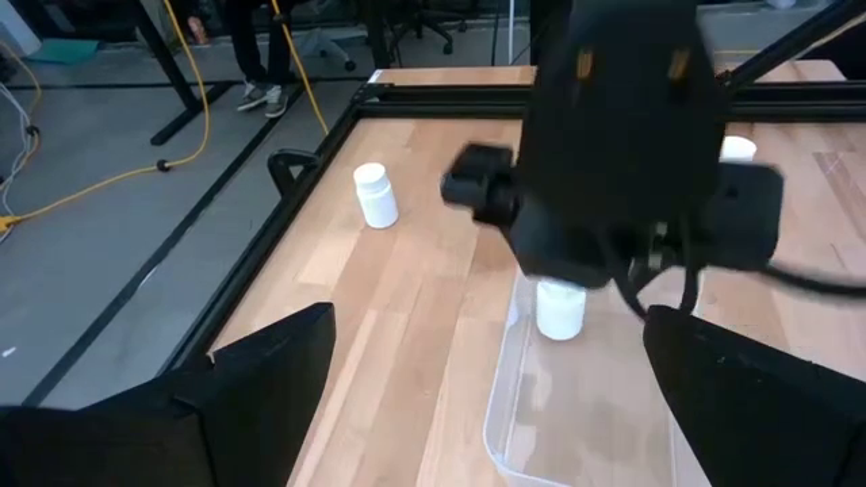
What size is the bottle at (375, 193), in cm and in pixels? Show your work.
True size ~ 7.9 cm
Edge pixels: (366, 163), (385, 227)
Size in the image = sqrt((385 - 366)**2 + (227 - 163)**2) = 67 px
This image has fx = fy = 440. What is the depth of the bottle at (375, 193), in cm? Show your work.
Depth = focal length * true size / size in the image = 440 * 7.9 / 67 = 51.9 cm
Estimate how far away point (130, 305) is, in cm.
177.0
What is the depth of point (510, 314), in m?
0.421
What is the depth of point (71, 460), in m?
0.041
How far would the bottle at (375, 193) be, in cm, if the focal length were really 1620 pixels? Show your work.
Depth = focal length * true size / size in the image = 1620 * 7.9 / 67 = 191.0 cm
